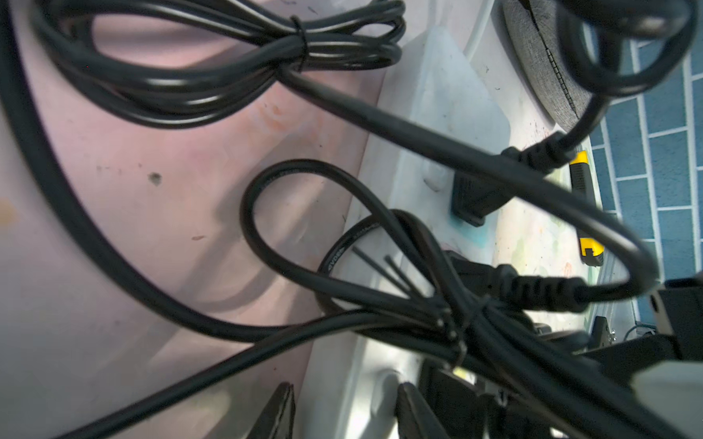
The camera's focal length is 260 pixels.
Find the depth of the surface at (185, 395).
6.9 cm
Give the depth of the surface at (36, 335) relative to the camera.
5.7 cm
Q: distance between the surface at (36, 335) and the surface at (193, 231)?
4.0 cm
